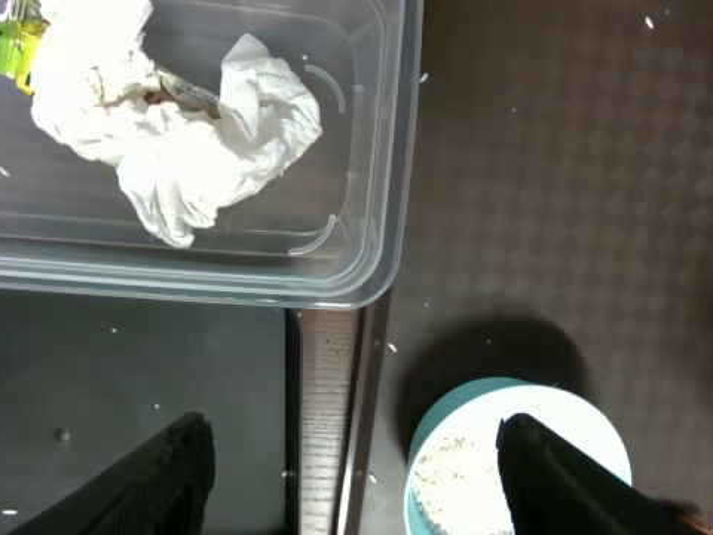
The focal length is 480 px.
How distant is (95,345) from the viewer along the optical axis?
0.262 m

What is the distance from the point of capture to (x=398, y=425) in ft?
0.930

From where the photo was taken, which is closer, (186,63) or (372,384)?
(186,63)

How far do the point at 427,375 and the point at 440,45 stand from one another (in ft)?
0.606

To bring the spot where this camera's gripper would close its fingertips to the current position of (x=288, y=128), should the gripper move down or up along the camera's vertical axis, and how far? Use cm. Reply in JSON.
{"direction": "up", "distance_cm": 9.6}

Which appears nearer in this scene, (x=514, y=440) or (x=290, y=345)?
(x=514, y=440)

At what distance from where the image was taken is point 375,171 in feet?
0.584

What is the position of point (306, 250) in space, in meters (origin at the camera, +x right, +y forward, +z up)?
(-0.027, 0.266, 0.009)

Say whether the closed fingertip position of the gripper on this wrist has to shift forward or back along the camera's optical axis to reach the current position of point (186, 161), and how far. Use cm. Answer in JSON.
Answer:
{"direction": "forward", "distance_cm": 10.1}

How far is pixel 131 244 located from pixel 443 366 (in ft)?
0.613

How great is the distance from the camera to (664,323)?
292 millimetres

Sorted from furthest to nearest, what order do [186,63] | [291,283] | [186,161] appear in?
[186,63], [186,161], [291,283]

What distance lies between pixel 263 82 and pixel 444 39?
0.354 feet

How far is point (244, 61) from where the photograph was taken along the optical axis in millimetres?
219

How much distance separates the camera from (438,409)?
0.269 m

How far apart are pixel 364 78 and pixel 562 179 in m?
0.126

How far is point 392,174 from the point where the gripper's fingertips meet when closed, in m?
0.095

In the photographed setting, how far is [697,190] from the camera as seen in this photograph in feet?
0.932

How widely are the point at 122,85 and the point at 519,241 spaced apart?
21.8 cm

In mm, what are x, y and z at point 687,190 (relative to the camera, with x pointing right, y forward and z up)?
(195, 283, 45)

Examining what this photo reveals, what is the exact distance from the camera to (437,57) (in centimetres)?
26.2

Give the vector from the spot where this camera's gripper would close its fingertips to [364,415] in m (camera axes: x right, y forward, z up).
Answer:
(0.006, 0.186, -0.052)

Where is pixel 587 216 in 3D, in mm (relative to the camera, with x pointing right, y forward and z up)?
(134, 280, 30)

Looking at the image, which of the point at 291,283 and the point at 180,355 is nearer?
the point at 291,283

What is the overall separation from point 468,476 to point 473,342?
77 millimetres

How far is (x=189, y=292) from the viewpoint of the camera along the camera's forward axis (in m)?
0.165

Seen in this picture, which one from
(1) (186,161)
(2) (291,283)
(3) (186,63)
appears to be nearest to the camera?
(2) (291,283)
